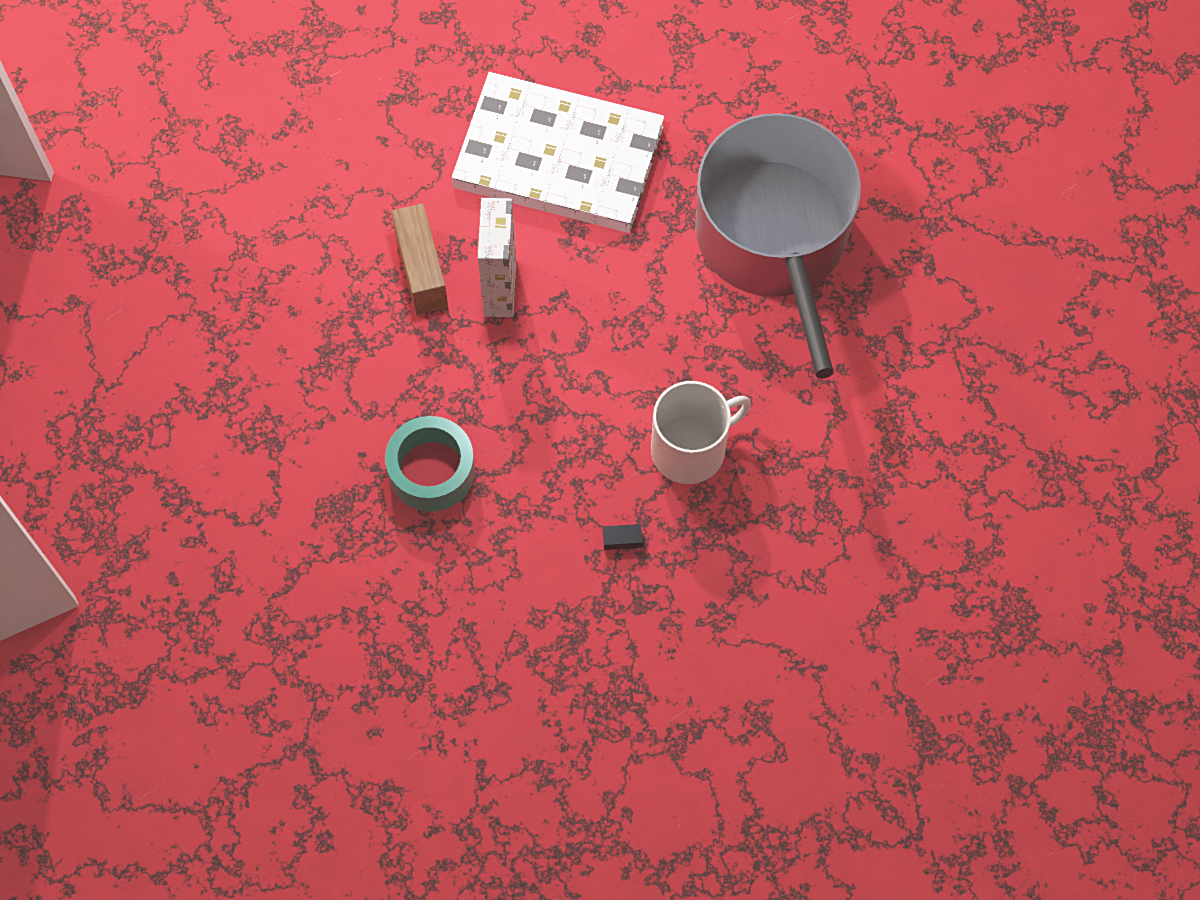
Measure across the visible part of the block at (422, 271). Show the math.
True size ~ 13.2 cm
Opposite edges: (406, 207), (433, 310)
Apparent size = sqrt((433 - 406)**2 + (310 - 207)**2) = 106 px
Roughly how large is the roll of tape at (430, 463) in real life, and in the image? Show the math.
True size ~ 11.5 cm
Opposite edges: (422, 417), (438, 510)
Apparent size = sqrt((438 - 422)**2 + (510 - 417)**2) = 94 px
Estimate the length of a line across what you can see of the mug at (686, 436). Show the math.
True size ~ 12.2 cm
Opposite edges: (667, 476), (712, 387)
Apparent size = sqrt((712 - 667)**2 + (476 - 387)**2) = 100 px
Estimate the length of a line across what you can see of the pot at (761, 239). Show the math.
True size ~ 18.4 cm
Opposite edges: (696, 230), (843, 252)
Apparent size = sqrt((843 - 696)**2 + (252 - 230)**2) = 149 px
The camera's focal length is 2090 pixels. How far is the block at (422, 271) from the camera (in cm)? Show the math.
Depth = focal length * true size / apparent size = 2090 * 13.2 / 106 = 260.3 cm
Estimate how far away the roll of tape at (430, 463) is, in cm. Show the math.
Depth = focal length * true size / apparent size = 2090 * 11.5 / 94 = 255.7 cm
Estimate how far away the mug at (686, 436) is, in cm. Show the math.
Depth = focal length * true size / apparent size = 2090 * 12.2 / 100 = 255.0 cm
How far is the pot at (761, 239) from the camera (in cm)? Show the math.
Depth = focal length * true size / apparent size = 2090 * 18.4 / 149 = 258.1 cm
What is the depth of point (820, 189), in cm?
268.4
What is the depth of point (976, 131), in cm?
272.1
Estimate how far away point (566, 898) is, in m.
2.35
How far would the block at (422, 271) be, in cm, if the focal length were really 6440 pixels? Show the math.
Depth = focal length * true size / apparent size = 6440 * 13.2 / 106 = 802.0 cm
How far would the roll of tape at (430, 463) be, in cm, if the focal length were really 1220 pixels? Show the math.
Depth = focal length * true size / apparent size = 1220 * 11.5 / 94 = 149.3 cm
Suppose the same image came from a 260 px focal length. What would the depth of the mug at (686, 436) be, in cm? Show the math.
Depth = focal length * true size / apparent size = 260 * 12.2 / 100 = 31.7 cm
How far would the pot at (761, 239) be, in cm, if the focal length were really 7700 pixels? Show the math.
Depth = focal length * true size / apparent size = 7700 * 18.4 / 149 = 950.9 cm
